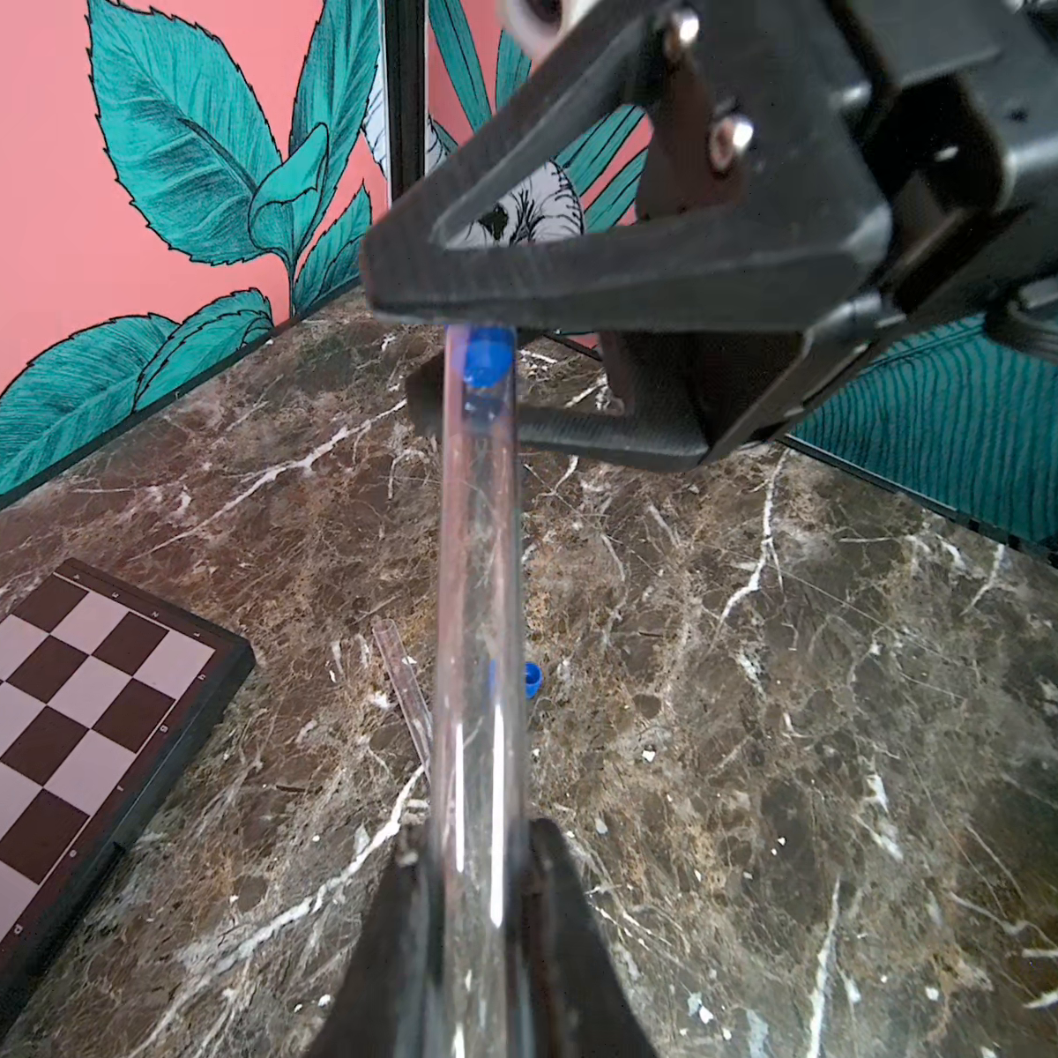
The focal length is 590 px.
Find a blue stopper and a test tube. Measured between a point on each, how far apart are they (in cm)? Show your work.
Blue stopper: pixel (499, 346), depth: about 11.1 cm
Test tube: pixel (475, 843), depth: about 7.3 cm
Offset across the image: about 6.7 cm
Depth offset = 11.1 - 7.3 = 3.8 cm
Total distance = sqrt(offset across the image^2 + depth offset^2) = sqrt(6.7^2 + 3.8^2) = 7.7 cm
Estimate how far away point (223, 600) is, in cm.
41.5
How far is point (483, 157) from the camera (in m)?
0.11
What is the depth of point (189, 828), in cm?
32.5
